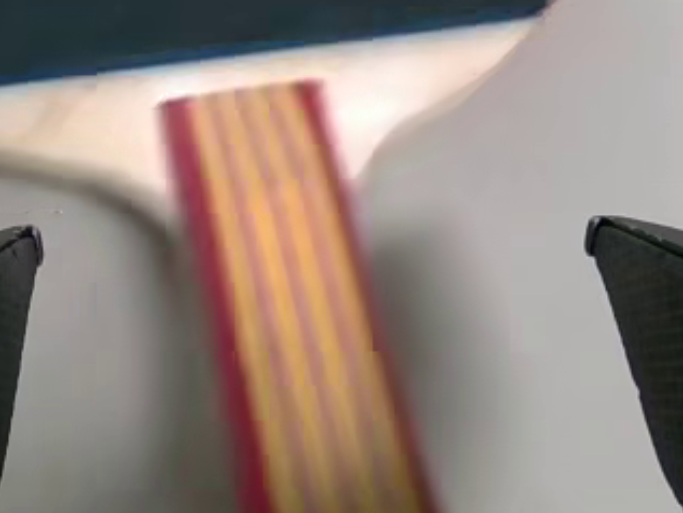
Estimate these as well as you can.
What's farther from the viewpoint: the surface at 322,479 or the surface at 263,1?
The surface at 263,1

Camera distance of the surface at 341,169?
13.2 centimeters

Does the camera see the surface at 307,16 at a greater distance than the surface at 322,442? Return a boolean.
True

